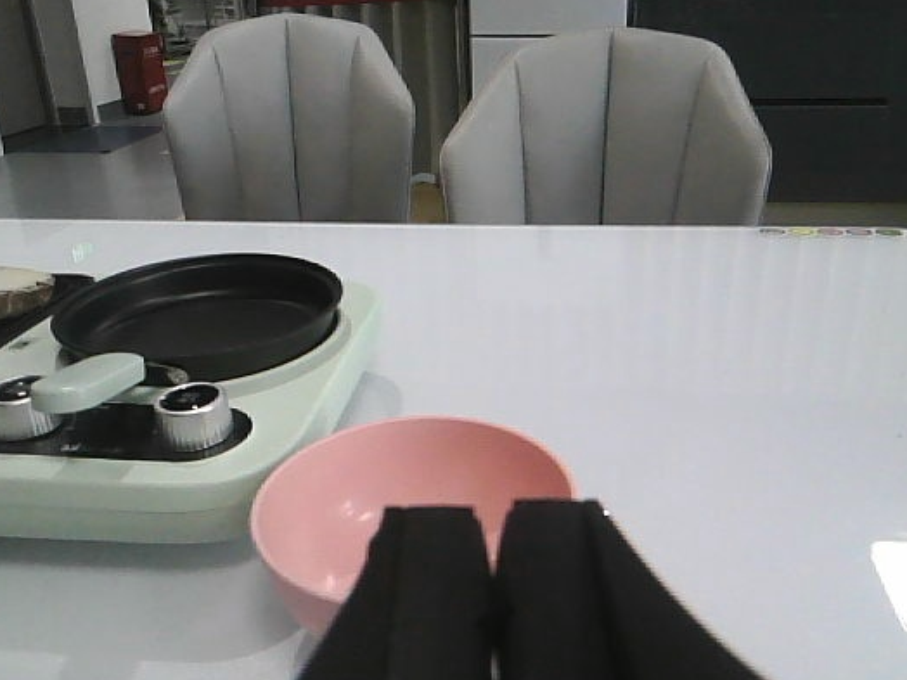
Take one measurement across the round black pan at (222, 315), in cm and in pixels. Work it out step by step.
Actual size ~ 16.4 cm
Edge pixels: (54, 317), (336, 317)
Size in pixels = 336 - 54 = 282 px
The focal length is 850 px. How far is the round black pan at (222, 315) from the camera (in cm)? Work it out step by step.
Distance from the camera = focal length * actual size / size in pixels = 850 * 16.4 / 282 = 49.4 cm
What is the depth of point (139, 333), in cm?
52.2
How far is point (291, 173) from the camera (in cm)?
179.6
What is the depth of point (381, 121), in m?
1.692
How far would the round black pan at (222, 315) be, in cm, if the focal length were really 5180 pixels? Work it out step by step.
Distance from the camera = focal length * actual size / size in pixels = 5180 * 16.4 / 282 = 301.2 cm
